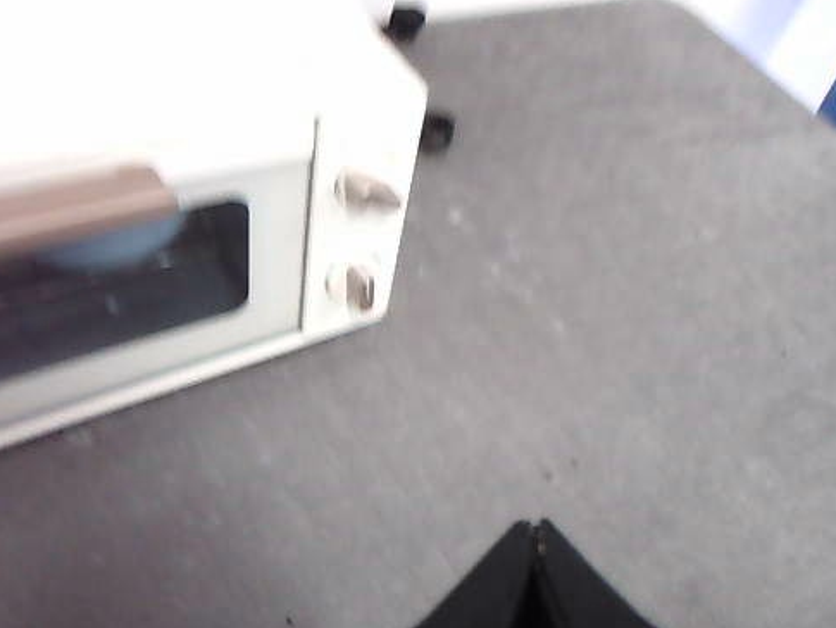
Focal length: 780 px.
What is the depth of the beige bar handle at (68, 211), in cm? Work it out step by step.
Real span ≈ 2.4 cm
Edges: (62, 179), (74, 238)
Span in pixels = √((74 - 62)² + (238 - 179)²) = 60 px
Depth = focal length × real span / span in pixels = 780 × 2.4 / 60 = 31.2 cm
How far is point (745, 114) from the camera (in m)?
0.90
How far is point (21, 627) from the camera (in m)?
0.39
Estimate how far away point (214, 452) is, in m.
0.47
